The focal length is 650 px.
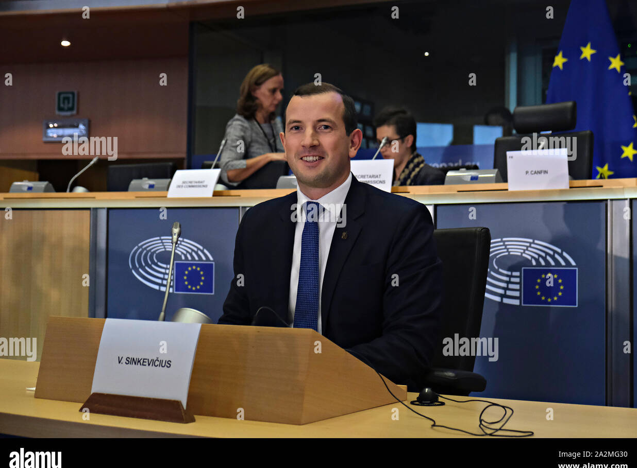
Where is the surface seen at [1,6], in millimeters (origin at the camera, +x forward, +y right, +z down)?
(5735, -2801, -2007)

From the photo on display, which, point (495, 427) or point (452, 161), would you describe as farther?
point (452, 161)

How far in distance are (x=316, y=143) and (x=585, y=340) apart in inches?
58.5

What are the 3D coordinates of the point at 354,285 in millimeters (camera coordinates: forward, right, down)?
(1498, 83, 119)

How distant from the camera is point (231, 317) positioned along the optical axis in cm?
165

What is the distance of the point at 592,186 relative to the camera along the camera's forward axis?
2.58 meters

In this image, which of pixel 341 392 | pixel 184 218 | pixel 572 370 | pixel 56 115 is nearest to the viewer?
pixel 341 392

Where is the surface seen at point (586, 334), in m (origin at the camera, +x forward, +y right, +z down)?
(2.49, 1.03, 0.39)

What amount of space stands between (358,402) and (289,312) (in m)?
0.60

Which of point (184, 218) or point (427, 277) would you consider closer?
point (427, 277)

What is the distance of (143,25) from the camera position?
19.5ft

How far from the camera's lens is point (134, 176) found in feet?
12.4

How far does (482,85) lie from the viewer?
528cm

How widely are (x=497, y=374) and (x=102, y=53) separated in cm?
584

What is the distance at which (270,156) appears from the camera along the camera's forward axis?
3.59 metres

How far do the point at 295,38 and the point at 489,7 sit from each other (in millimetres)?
1696

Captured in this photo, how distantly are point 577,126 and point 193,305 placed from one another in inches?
119

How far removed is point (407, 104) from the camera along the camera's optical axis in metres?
5.54

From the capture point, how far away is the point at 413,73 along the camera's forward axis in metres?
5.50

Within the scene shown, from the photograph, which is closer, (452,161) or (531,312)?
(531,312)

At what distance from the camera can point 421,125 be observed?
550cm

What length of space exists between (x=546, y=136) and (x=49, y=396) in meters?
3.17
